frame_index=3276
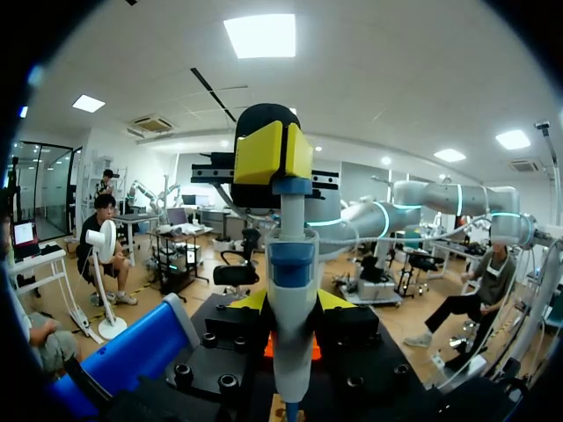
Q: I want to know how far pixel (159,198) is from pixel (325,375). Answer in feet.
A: 10.7 ft.
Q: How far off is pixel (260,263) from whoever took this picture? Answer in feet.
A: 11.1 ft.
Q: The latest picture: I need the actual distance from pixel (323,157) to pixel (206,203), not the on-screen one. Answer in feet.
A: 12.2 ft.
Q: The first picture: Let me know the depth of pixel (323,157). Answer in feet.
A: 16.4 ft.
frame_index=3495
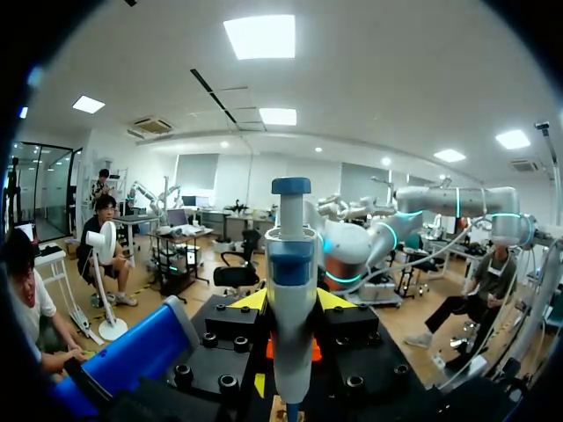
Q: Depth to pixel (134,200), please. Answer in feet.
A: 6.5 ft.
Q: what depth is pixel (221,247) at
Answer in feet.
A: 11.7 ft.
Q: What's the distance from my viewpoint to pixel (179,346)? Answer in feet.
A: 0.6 ft.
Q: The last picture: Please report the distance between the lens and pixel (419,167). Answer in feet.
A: 13.2 ft.
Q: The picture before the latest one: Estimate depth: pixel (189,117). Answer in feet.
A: 8.9 ft.
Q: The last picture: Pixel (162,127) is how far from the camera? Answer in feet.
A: 9.5 ft.
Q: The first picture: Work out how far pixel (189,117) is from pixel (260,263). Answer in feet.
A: 10.2 ft.
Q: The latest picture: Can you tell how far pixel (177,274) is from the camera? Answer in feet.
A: 7.0 ft.
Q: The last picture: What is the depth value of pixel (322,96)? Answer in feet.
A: 6.8 ft.
